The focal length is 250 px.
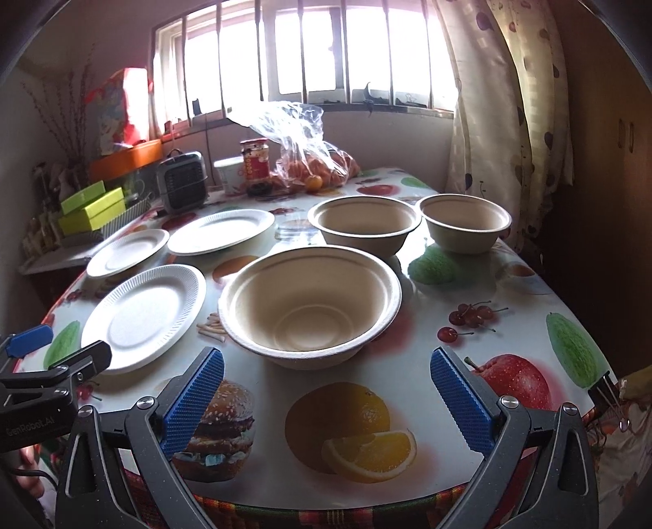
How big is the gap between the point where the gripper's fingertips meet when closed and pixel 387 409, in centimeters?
6.3

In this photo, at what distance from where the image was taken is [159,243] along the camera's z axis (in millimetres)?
352

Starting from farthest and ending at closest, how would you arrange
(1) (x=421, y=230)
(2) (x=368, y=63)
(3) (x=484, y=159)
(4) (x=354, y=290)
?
(2) (x=368, y=63), (3) (x=484, y=159), (1) (x=421, y=230), (4) (x=354, y=290)

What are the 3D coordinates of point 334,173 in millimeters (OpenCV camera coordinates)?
(21, -234, 537)

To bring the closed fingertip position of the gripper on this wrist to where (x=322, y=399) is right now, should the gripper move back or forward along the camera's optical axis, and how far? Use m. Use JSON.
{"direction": "forward", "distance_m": 0.021}

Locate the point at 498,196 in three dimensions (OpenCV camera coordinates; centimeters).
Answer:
(41.9, -19.2, 47.7)

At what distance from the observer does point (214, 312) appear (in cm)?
22.5

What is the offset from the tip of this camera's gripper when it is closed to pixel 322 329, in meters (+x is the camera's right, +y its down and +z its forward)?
(-0.003, 0.008, 0.074)

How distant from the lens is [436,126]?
26.40 inches

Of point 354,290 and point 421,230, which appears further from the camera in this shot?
point 421,230

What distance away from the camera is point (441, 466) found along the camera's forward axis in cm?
10.1

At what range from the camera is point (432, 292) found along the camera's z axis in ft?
0.767

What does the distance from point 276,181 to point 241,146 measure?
0.122 metres

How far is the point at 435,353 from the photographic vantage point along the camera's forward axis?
0.103 metres

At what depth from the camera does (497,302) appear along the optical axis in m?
0.206

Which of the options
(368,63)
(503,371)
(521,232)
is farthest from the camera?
(368,63)

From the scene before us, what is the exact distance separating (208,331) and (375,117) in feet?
2.520

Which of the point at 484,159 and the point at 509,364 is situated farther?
the point at 484,159

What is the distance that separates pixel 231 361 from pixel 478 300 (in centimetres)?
23.2

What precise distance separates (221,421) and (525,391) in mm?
217

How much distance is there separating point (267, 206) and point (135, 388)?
0.399 metres

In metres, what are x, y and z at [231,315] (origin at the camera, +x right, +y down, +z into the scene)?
(-0.065, 0.027, 0.163)

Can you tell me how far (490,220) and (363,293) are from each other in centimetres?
23.1

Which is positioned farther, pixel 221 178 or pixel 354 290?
pixel 221 178

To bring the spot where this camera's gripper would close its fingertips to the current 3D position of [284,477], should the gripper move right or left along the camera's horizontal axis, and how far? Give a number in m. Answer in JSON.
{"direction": "left", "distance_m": 0.024}

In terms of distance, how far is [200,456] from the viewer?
111mm

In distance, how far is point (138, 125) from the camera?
0.561 m
